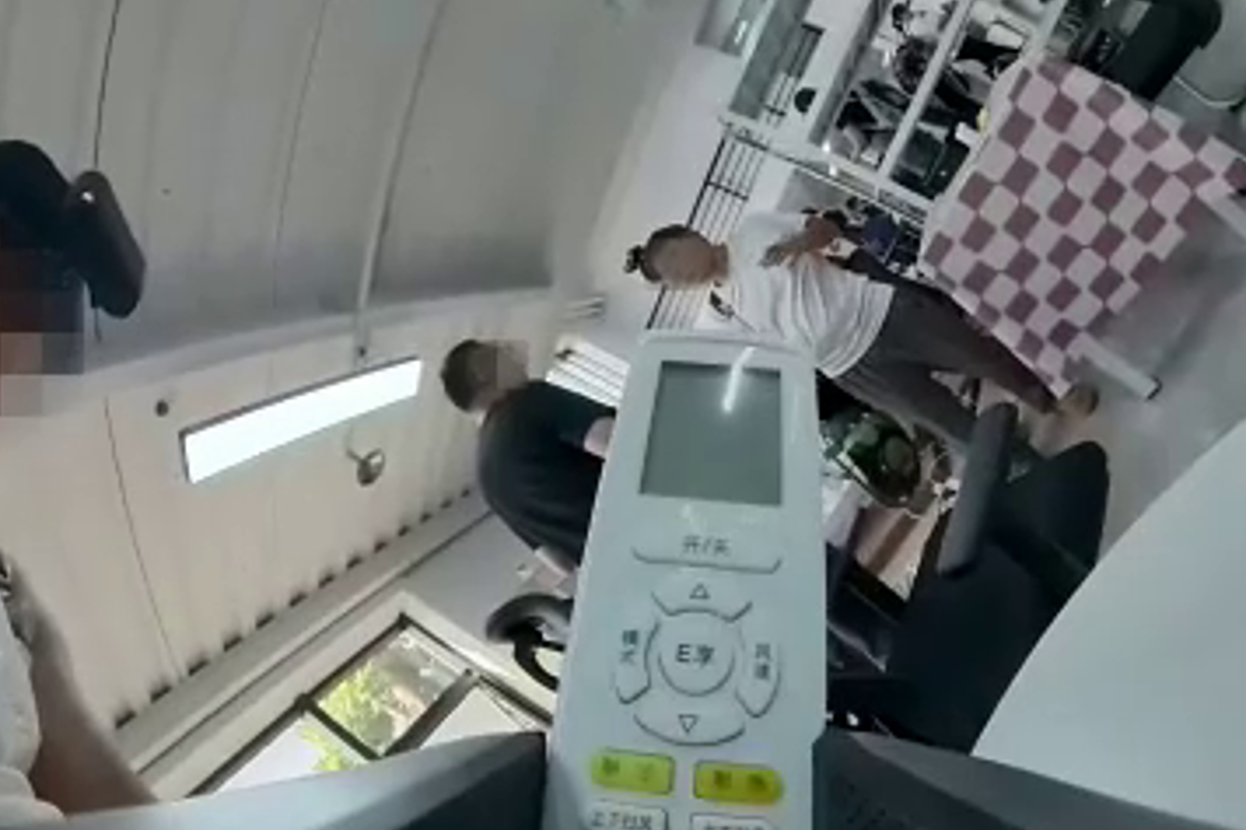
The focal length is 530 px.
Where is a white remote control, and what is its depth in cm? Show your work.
Location: (687, 663)
Opposite edges: (566, 655), (823, 682)
Apparent span = sqrt((823 - 566)^2 + (682 - 655)^2) = 258 px
True span ≈ 4.8 cm
Distance = focal length * true span / apparent span = 530 * 4.8 / 258 = 9.9 cm
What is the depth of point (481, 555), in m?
3.558
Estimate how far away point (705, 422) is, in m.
0.106
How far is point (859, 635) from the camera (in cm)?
113.7
